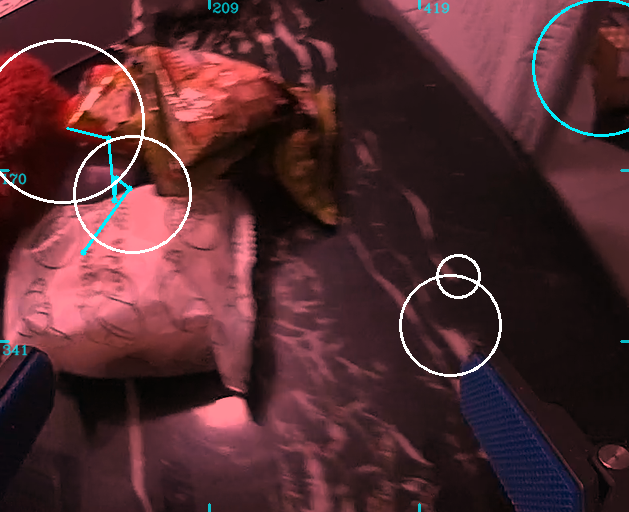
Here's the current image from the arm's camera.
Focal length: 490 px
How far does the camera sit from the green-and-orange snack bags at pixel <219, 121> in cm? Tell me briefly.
Roughly 16.3 cm.
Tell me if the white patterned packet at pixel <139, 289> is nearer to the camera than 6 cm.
no
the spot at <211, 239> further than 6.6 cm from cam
yes
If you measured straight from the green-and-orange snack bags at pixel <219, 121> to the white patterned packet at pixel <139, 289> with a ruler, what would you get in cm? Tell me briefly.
~6.5 cm
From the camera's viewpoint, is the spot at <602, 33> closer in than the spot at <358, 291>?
no
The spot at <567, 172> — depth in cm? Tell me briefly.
Somewhere near 119.5 cm.
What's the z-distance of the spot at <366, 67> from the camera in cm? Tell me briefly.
Looks like 25.9 cm.
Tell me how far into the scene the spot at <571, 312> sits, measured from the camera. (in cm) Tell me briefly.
16.5 cm or so.
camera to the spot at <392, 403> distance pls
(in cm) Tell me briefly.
Roughly 15.3 cm from the viewpoint.
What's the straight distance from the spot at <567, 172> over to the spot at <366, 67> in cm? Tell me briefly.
~114.6 cm
